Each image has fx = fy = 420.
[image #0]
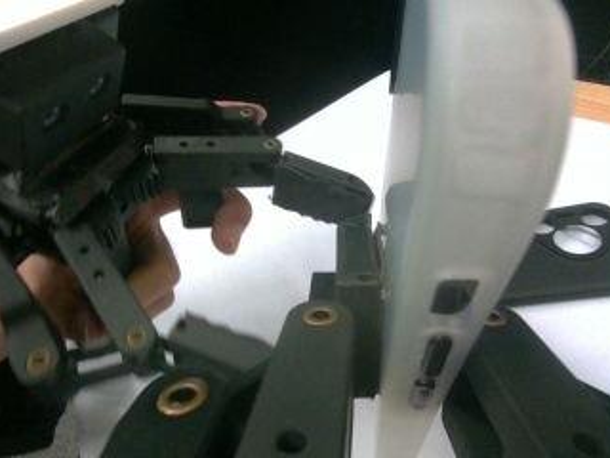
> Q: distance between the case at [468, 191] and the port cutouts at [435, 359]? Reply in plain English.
The direct distance between the case at [468, 191] and the port cutouts at [435, 359] works out to 0.032 meters.
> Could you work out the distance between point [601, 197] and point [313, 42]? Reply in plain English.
Measured in 3D, the distance from point [601, 197] to point [313, 42] is 0.982 meters.
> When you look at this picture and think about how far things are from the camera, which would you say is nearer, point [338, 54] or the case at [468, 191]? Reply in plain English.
Looking at point [338, 54] and the case at [468, 191], the camera sits closer to the case at [468, 191].
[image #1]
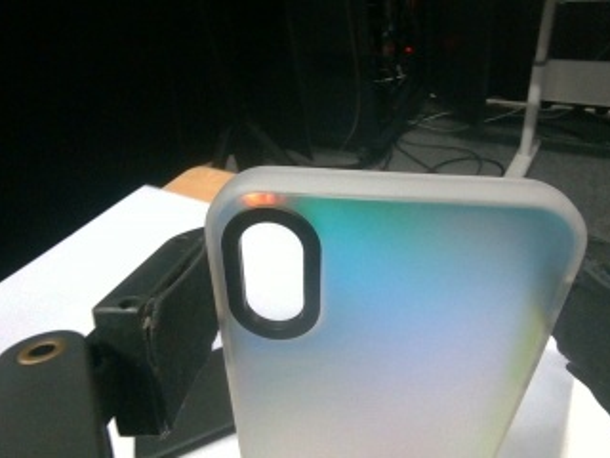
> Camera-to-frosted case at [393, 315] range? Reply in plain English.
The distance between the lens and the frosted case at [393, 315] is 0.082 meters.
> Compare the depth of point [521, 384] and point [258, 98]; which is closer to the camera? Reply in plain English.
Of point [258, 98] and point [521, 384], the one nearer the lens is point [521, 384].
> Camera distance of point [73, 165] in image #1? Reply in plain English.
From the lens, point [73, 165] in image #1 is about 1.160 meters away.
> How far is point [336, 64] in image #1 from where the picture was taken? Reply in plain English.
The distance between the camera and point [336, 64] in image #1 comes out to 1.402 meters.
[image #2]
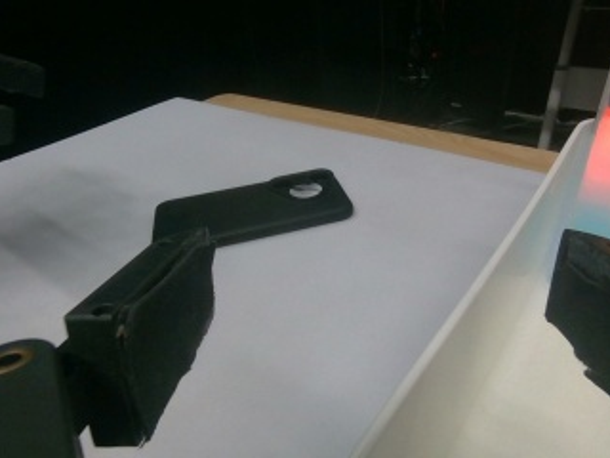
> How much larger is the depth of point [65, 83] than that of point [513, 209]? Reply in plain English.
Relative to point [513, 209], point [65, 83] is further back by 0.757 meters.
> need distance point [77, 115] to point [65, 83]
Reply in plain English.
The distance of point [77, 115] from point [65, 83] is about 0.083 meters.
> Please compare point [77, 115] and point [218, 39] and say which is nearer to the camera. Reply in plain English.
Between point [77, 115] and point [218, 39], the one more in the foreground is point [77, 115].
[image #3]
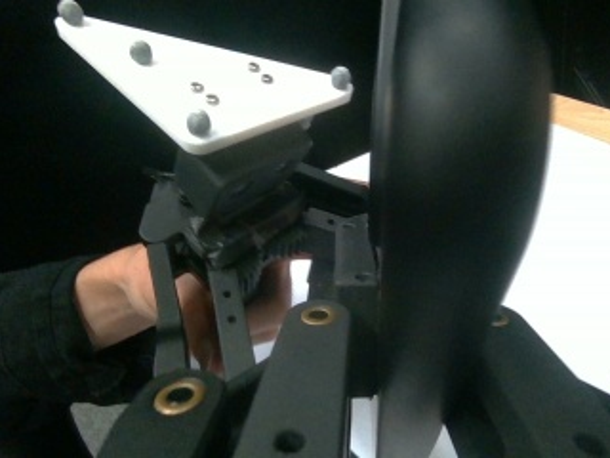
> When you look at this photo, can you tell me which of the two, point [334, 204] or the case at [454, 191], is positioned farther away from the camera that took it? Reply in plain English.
Looking at point [334, 204] and the case at [454, 191], the one further back is point [334, 204].
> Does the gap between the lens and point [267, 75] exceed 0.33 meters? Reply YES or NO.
NO
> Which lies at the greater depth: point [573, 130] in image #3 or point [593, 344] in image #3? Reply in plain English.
Comparing point [593, 344] in image #3 and point [573, 130] in image #3, the more distant object is point [573, 130] in image #3.
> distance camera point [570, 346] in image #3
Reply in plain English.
The range from the camera to point [570, 346] in image #3 is 0.265 meters.
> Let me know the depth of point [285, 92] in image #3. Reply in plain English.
Point [285, 92] in image #3 lies at roughly 0.143 meters from the camera.
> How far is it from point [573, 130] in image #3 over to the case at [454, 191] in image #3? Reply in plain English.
The 3D distance between point [573, 130] in image #3 and the case at [454, 191] in image #3 comes to 0.528 meters.
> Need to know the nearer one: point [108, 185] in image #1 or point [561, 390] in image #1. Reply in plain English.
Of point [108, 185] in image #1 and point [561, 390] in image #1, the shallower in depth is point [561, 390] in image #1.
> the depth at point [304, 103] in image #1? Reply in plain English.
In camera coordinates, point [304, 103] in image #1 has a depth of 1.469 meters.
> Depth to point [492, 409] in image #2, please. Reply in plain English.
Measured from the camera, point [492, 409] in image #2 is 0.195 meters away.
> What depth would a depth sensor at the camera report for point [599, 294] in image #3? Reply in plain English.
Relative to the camera, point [599, 294] in image #3 sits at a depth of 0.287 meters.
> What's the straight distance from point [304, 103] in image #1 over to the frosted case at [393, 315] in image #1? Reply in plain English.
Measured point to point, point [304, 103] in image #1 and the frosted case at [393, 315] in image #1 are 1.461 meters apart.
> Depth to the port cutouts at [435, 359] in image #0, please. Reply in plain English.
The range from the camera to the port cutouts at [435, 359] in image #0 is 0.066 meters.
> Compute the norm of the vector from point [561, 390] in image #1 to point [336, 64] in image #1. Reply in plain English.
The Euclidean distance from point [561, 390] in image #1 to point [336, 64] in image #1 measures 1.307 meters.
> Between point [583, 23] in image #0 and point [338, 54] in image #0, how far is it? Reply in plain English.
The segment joining point [338, 54] in image #0 and point [583, 23] in image #0 has a length of 0.774 meters.
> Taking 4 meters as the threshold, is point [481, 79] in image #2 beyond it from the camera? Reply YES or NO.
NO
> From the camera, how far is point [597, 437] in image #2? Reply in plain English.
Measured from the camera, point [597, 437] in image #2 is 0.177 meters away.
